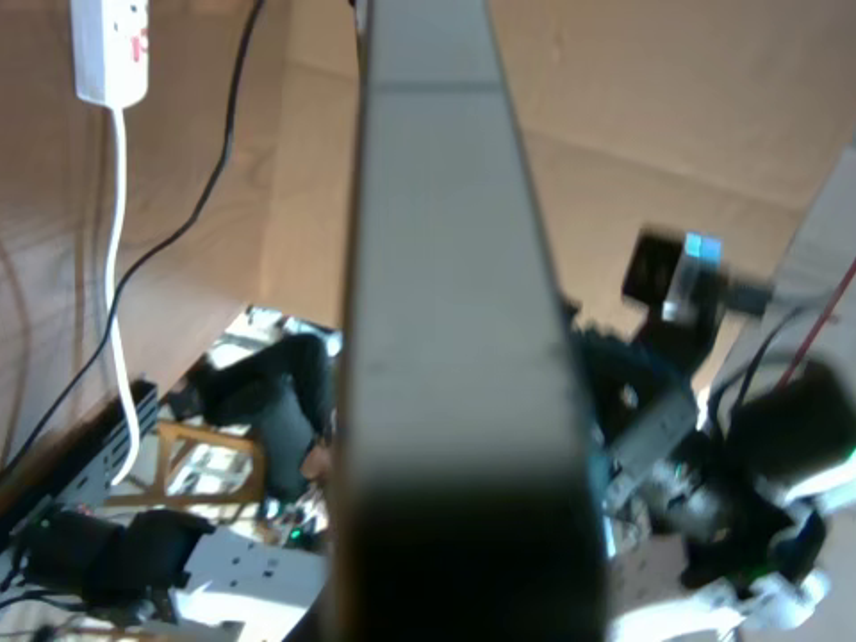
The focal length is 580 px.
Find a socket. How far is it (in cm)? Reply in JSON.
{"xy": [106, 43], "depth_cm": 41.3}
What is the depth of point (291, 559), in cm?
49.2
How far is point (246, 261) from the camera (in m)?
0.905
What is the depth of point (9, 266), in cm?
41.6
